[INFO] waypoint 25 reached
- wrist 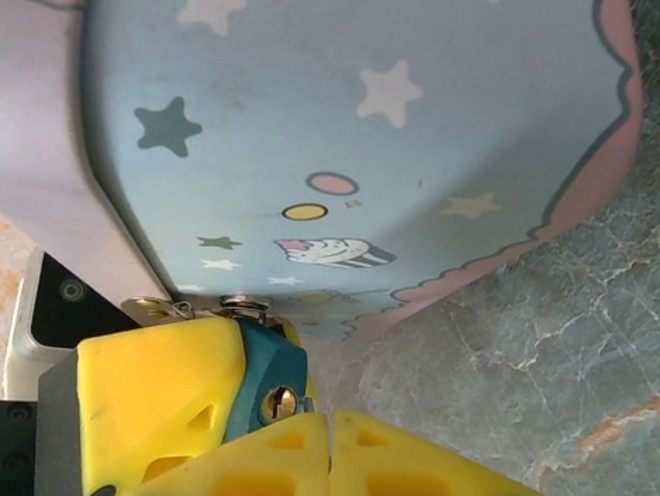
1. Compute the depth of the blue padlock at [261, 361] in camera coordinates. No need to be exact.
Approx. 11 centimeters.
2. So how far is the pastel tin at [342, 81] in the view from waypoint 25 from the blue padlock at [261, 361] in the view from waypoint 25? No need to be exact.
Approx. 7 centimeters.
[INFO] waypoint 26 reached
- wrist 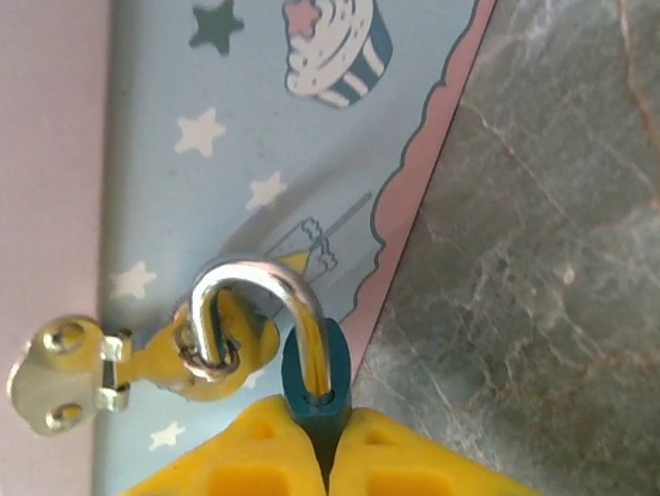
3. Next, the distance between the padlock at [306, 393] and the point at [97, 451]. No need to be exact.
Approx. 4 centimeters.
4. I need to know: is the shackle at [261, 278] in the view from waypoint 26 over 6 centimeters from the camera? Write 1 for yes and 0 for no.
1
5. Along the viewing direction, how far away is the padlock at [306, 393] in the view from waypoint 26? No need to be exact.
Approx. 9 centimeters.
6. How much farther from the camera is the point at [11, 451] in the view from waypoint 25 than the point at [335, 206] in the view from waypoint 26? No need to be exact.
6 centimeters.
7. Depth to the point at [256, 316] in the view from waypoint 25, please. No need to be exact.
Approx. 12 centimeters.
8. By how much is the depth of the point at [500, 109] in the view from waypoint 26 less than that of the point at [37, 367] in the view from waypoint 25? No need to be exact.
10 centimeters.
